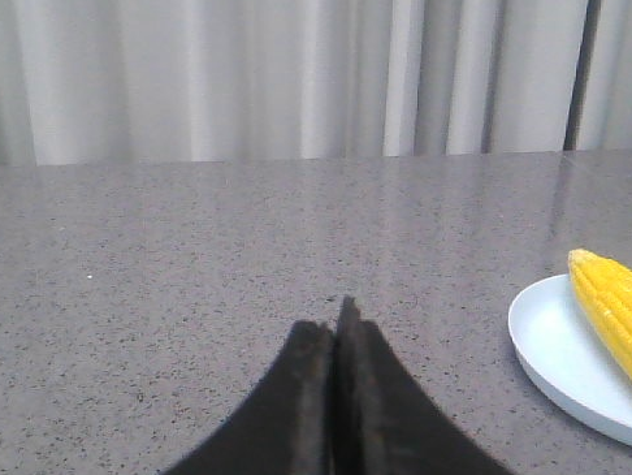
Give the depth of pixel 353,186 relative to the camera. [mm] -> Somewhere near 702 millimetres.
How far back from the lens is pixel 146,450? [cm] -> 33.8 centimetres from the camera.
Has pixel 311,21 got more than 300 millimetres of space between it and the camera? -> yes
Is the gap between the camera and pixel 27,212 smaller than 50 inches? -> yes
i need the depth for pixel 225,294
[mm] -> About 485 millimetres.
